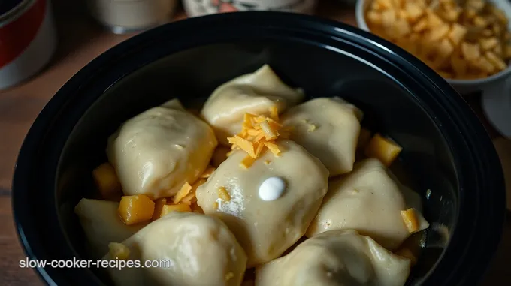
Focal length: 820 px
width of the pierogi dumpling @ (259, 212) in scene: 2.8 inches
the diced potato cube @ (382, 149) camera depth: 20.2 inches
